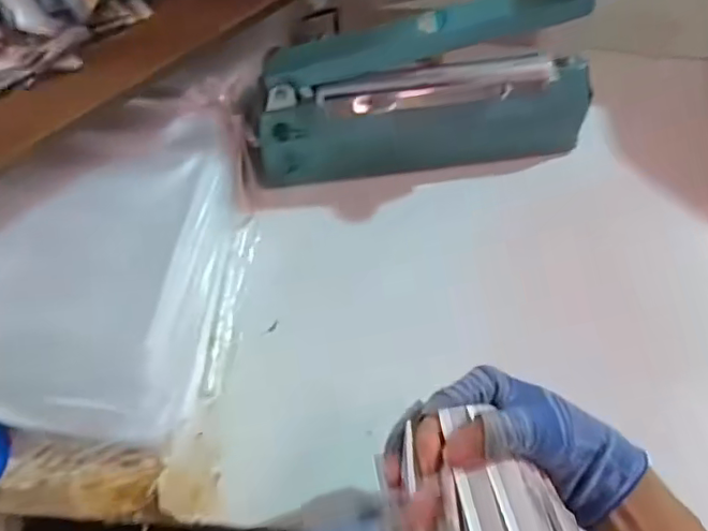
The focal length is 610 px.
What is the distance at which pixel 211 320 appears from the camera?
1.688 feet

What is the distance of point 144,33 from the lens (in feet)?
1.574

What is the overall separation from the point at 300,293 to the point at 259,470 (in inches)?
5.77

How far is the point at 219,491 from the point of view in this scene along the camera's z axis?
18.58 inches

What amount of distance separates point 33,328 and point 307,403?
8.50 inches

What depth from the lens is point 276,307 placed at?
0.531m

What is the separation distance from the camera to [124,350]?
493 millimetres

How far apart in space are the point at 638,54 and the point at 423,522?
551 millimetres

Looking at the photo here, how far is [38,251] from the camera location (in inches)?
18.56

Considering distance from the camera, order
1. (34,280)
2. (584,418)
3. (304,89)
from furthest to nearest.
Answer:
(304,89) > (34,280) > (584,418)

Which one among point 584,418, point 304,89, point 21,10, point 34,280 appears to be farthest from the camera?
point 304,89

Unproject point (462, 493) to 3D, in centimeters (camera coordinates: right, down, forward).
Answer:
(5.8, 12.2, 32.9)

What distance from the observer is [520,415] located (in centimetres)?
33.4

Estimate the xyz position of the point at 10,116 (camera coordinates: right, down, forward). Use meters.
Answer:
(-0.237, -0.103, 0.430)

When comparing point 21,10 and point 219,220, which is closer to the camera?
point 21,10

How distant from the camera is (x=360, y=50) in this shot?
0.514 meters

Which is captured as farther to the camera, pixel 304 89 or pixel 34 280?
pixel 304 89

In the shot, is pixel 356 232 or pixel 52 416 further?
pixel 356 232

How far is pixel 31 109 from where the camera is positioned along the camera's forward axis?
438 mm

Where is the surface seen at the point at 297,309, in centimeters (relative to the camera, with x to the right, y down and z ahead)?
(-4.8, 3.7, 53.0)

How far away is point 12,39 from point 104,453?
0.308 metres

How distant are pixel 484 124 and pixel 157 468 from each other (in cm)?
39.8

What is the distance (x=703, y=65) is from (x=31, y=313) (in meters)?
0.667
